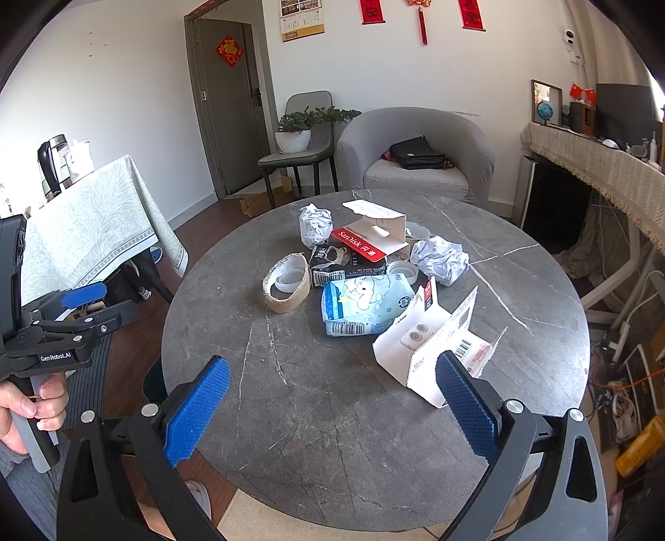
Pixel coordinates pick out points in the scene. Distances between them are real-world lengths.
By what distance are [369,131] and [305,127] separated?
362mm

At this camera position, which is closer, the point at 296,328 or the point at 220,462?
the point at 220,462

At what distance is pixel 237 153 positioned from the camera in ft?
7.572

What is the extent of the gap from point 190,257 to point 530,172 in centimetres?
210.5

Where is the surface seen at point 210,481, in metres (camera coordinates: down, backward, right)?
(0.545, -0.473, -0.328)

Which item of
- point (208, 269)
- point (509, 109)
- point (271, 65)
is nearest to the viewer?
point (208, 269)

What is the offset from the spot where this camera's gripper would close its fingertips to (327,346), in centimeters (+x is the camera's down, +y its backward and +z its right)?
(1.5, -6.6, -0.5)

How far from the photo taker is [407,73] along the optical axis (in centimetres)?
113.0

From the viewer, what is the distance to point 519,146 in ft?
3.689

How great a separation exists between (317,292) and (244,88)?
2.905 metres

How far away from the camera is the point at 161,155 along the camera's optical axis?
159.7 centimetres

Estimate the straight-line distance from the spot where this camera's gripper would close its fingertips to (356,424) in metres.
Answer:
0.058

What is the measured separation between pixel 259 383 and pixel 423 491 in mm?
135

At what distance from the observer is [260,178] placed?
106.68 inches

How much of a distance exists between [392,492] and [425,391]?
2.84 inches

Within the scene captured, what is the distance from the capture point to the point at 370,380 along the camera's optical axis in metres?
0.167

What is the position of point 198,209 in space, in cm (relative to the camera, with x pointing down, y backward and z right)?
(-67.7, -211.7, -126.8)

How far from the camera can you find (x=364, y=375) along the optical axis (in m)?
0.171

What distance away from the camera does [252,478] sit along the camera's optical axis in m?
0.116

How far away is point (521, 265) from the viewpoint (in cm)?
24.3

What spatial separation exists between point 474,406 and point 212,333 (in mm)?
217

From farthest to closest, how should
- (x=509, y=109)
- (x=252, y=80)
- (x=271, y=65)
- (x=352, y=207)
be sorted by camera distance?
(x=252, y=80)
(x=271, y=65)
(x=509, y=109)
(x=352, y=207)

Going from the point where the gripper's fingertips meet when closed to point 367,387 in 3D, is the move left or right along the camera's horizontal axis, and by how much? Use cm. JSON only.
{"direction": "right", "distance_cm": 2.3}

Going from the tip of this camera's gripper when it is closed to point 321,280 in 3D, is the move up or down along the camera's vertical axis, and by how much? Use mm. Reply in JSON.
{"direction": "up", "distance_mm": 36}

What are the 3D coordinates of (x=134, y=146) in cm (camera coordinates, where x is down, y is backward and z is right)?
(-104.9, -133.2, -154.6)

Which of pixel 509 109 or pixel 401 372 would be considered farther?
pixel 509 109

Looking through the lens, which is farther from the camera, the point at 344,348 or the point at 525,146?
the point at 525,146
